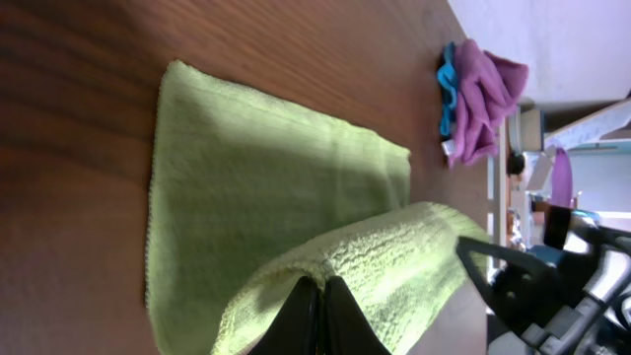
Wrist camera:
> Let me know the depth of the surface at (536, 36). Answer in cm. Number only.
75.5
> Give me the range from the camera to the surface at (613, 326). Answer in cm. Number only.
26.5
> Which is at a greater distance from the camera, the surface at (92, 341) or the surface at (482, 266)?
surface at (482, 266)
